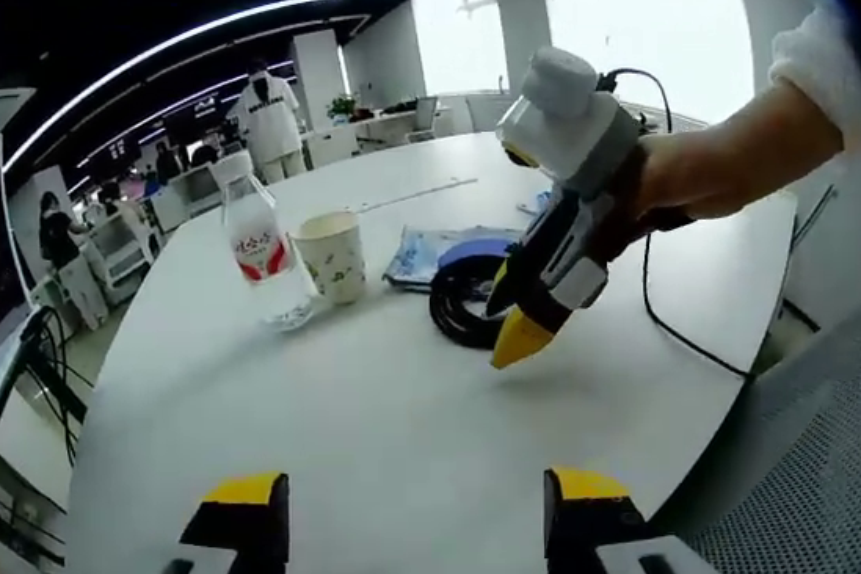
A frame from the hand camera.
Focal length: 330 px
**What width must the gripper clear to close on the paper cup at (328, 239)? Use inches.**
2.1 in

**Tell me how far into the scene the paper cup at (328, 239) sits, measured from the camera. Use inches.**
10.9 in

